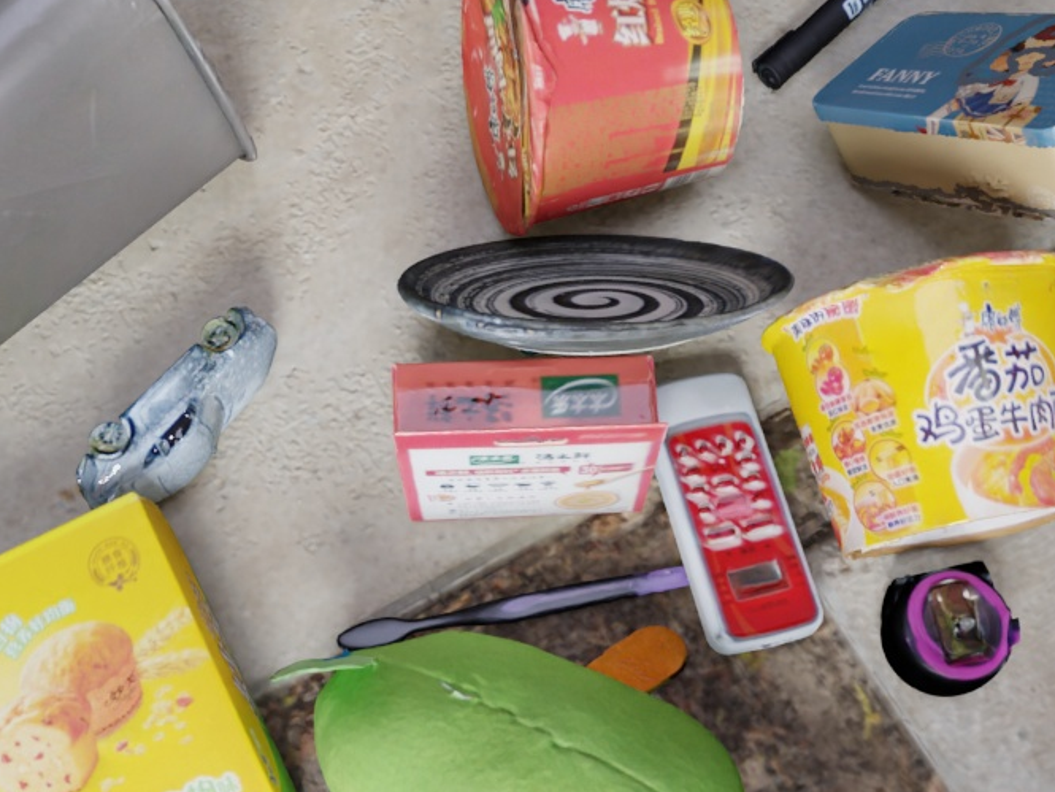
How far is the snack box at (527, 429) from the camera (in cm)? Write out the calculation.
Opposite edges: (393, 441), (664, 430)
Actual span ≈ 12.0 cm
Apparent span = √((664 - 393)² + (441 - 430)²) = 271 px
Focal length ≈ 1460 px
Distance from the camera = focal length · actual span / apparent span = 1460 · 12.0 / 271 = 64.6 cm
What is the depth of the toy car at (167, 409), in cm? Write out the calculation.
Opposite edges: (89, 507), (275, 331)
Actual span ≈ 12.0 cm
Apparent span = √((275 - 89)² + (507 - 331)²) = 256 px
Distance from the camera = focal length · actual span / apparent span = 1460 · 12.0 / 256 = 68.4 cm
